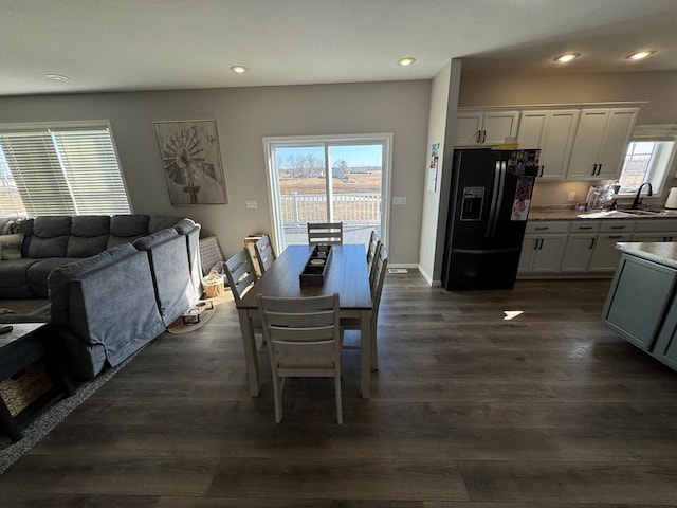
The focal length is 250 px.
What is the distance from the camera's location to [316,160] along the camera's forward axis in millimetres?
3875

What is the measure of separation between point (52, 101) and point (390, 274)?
218 inches

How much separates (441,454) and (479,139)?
3521 millimetres

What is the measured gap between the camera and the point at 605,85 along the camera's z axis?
11.2 ft

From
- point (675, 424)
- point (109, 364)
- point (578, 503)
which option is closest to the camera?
point (578, 503)

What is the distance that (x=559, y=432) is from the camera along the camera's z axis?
62.5 inches

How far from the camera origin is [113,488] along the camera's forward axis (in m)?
1.35

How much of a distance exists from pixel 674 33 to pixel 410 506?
4357 millimetres

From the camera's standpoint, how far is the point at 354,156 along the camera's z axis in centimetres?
382

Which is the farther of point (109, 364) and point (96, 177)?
point (96, 177)

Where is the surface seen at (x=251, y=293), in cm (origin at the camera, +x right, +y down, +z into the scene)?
(-63, 29, 185)

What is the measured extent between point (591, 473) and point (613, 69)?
4.56 m

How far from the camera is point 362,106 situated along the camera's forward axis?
11.7 feet

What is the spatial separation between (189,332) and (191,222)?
1432mm

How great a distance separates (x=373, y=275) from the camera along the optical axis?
215cm

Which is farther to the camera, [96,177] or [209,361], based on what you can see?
[96,177]

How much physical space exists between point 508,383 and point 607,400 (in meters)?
0.61

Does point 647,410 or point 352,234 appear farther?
point 352,234

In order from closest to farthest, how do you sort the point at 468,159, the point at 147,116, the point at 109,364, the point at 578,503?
the point at 578,503
the point at 109,364
the point at 468,159
the point at 147,116

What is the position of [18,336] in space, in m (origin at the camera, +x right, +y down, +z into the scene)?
(-2.06, 0.53, 1.63)

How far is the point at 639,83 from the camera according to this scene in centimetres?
339

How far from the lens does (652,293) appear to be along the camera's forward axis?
2.01m

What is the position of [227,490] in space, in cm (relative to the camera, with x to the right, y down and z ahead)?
(-58, 124, 133)
